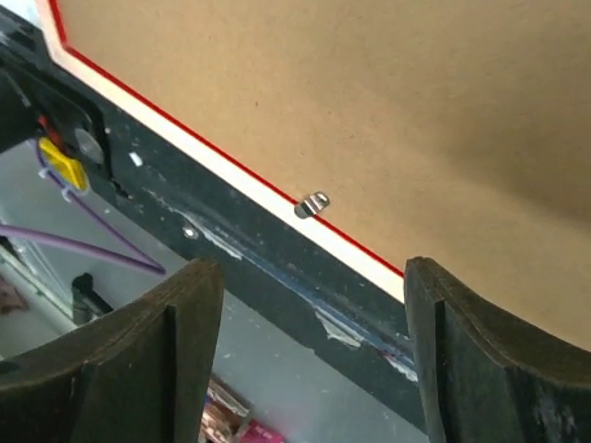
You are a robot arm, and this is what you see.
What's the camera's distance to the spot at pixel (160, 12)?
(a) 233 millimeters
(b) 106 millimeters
(a)
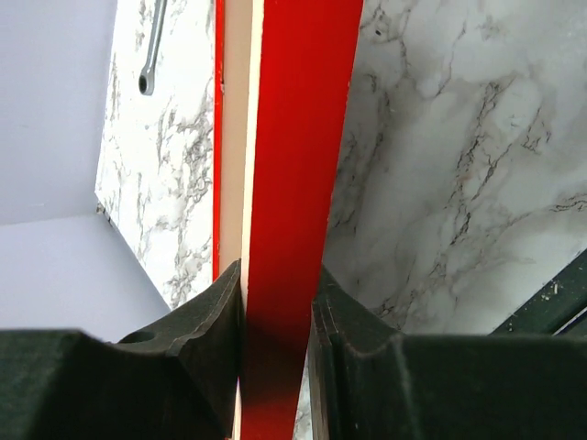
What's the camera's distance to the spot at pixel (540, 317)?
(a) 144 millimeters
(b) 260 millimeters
(b)
